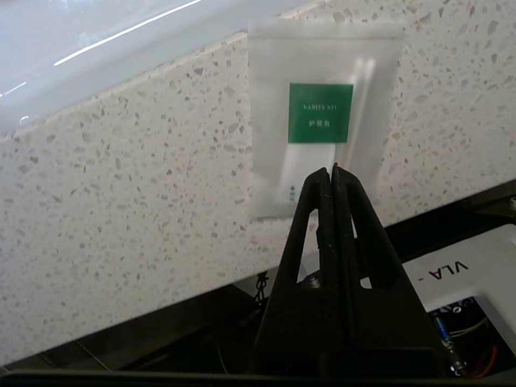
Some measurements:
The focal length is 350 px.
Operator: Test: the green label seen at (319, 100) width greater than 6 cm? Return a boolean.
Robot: False
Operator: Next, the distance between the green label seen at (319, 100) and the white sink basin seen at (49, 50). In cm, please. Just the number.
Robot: 22.4
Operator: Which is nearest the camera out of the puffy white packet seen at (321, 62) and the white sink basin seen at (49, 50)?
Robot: puffy white packet
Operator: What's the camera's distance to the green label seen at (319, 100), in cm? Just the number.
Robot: 16.3
